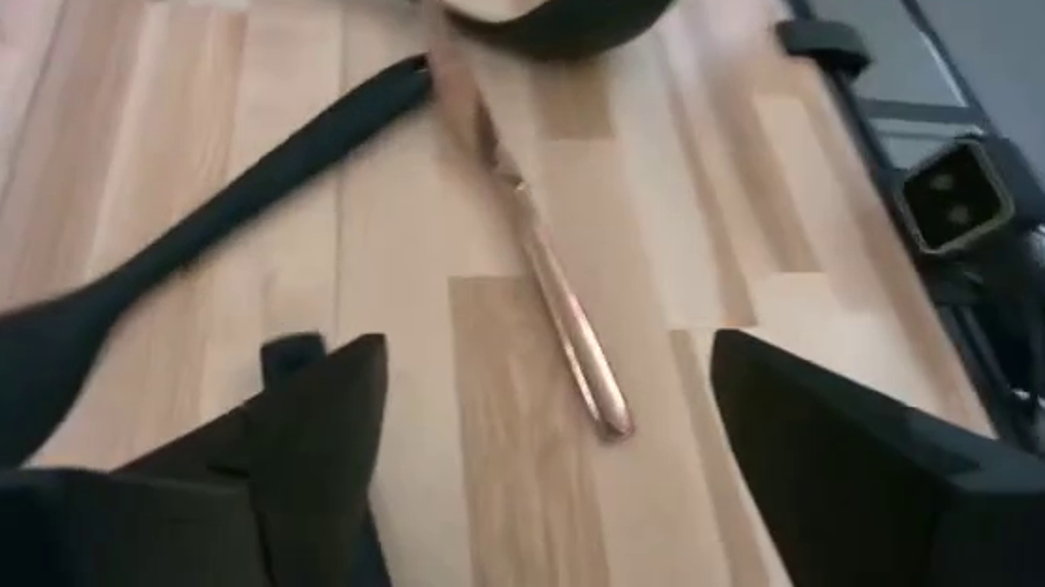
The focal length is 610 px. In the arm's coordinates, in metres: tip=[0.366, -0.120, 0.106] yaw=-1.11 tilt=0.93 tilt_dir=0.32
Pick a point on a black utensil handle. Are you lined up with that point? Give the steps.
Black utensil handle: at (396, 90)
Where the gripper would land, going straight down: (469, 496)
Error right in the image ≈ -0.043 m
Error up in the image ≈ 0.171 m
Image right, in the arm's axes = (cos(yaw), sin(yaw)) = (cos(-1.11), sin(-1.11)) = (0.445, -0.896)
Image up, in the arm's axes = (-sin(yaw), cos(yaw)) = (0.896, 0.445)
Move = error right × image right + error up × image up = -0.043 × (0.445, -0.896) + 0.171 × (0.896, 0.445) = (0.134, 0.115) m
New position = tip + move = (0.366, -0.120) + (0.134, 0.115) = (0.500, -0.005) m
Distance to move = √(0.134² + 0.115²) = 0.177 m
Lined up (within 0.02 m)? 0.177 ≥ 0.02, so no
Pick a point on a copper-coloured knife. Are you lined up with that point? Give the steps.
Copper-coloured knife: at (458, 96)
Where the gripper would land, going straight down: (469, 496)
Error right in the image ≈ -0.013 m
Error up in the image ≈ 0.182 m
Image right, in the arm's axes = (cos(yaw), sin(yaw)) = (cos(-1.11), sin(-1.11)) = (0.445, -0.896)
Image up, in the arm's axes = (-sin(yaw), cos(yaw)) = (0.896, 0.445)
Move = error right × image right + error up × image up = -0.013 × (0.445, -0.896) + 0.182 × (0.896, 0.445) = (0.157, 0.093) m
New position = tip + move = (0.366, -0.120) + (0.157, 0.093) = (0.523, -0.027) m
Distance to move = √(0.157² + 0.093²) = 0.182 m
Lined up (within 0.02 m)? 0.182 ≥ 0.02, so no
